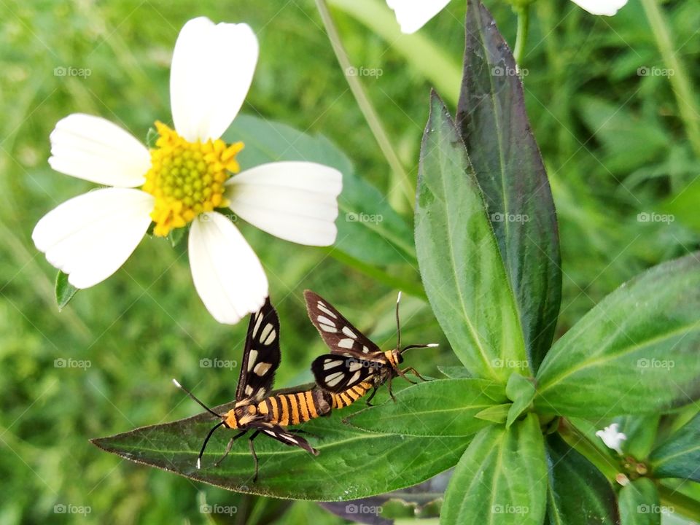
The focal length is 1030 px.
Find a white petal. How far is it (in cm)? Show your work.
Position in the image: (211, 76)
Edges: (193, 141), (224, 24)
Size in the image = √((224 - 193)² + (141 - 24)²) = 121 px
Actual size ≈ 1.4 cm
Distance from the camera = focal length · actual size / size in the image = 1030 · 1.4 / 121 = 11.9 cm
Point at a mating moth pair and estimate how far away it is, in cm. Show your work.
Position in the image: (326, 369)
Edges: (197, 459), (400, 332)
Size in the image = √((400 - 197)² + (459 - 332)²) = 239 px
Actual size ≈ 2.4 cm
Distance from the camera = focal length · actual size / size in the image = 1030 · 2.4 / 239 = 10.3 cm
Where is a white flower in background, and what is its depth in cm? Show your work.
Position in the image: (185, 181)
Edges: (36, 225), (336, 170)
Size in the image = √((336 - 36)² + (225 - 170)²) = 305 px
Actual size ≈ 3.5 cm
Distance from the camera = focal length · actual size / size in the image = 1030 · 3.5 / 305 = 11.8 cm
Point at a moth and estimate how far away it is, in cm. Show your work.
Position in the image: (260, 397)
Edges: (256, 478), (266, 299)
Size in the image = √((266 - 256)² + (478 - 299)²) = 179 px
Actual size ≈ 1.8 cm
Distance from the camera = focal length · actual size / size in the image = 1030 · 1.8 / 179 = 10.4 cm
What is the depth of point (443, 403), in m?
0.10
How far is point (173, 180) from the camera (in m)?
0.12
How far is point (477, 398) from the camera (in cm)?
10.6
